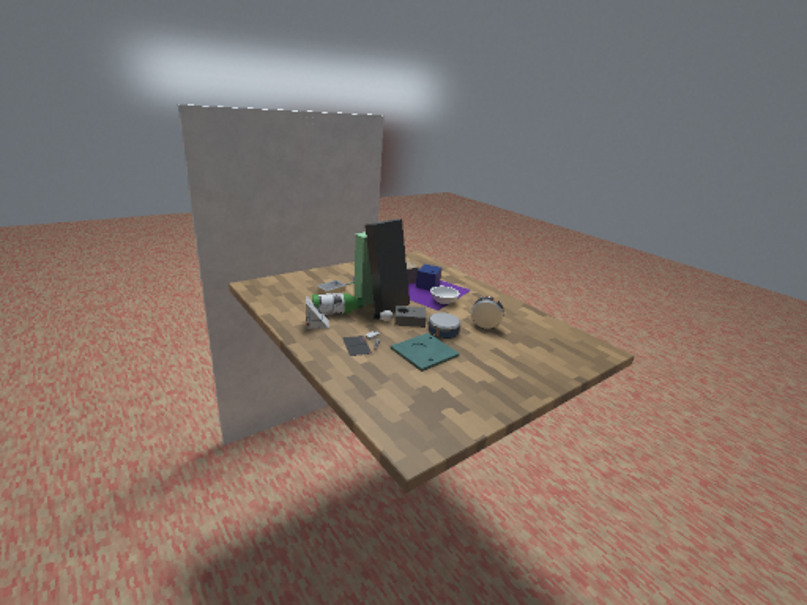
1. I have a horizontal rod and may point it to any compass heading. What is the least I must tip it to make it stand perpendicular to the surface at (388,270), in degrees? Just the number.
13
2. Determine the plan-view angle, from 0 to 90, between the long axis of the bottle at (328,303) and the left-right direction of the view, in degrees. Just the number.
16
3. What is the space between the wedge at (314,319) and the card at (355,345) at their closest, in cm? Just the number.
6
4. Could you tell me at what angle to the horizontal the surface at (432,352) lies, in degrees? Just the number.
1
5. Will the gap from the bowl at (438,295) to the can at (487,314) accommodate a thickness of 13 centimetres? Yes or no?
no
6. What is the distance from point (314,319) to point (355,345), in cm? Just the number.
13
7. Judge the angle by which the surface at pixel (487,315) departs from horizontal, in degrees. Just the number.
90
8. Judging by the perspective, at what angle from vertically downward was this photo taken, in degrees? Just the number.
65
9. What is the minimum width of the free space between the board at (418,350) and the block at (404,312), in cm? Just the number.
4
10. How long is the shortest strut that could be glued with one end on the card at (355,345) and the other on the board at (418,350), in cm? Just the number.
5
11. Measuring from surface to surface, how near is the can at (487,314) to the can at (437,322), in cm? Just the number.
4
